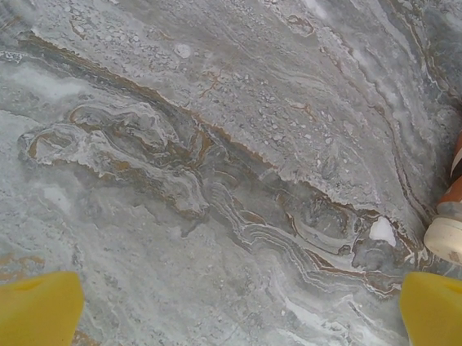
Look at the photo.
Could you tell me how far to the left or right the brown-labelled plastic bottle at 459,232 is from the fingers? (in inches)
right by 5 in
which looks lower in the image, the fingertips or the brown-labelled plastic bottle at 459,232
the fingertips
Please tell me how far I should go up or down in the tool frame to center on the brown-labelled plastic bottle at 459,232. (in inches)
down by 2 in
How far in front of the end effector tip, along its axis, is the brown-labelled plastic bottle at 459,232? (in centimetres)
10 cm
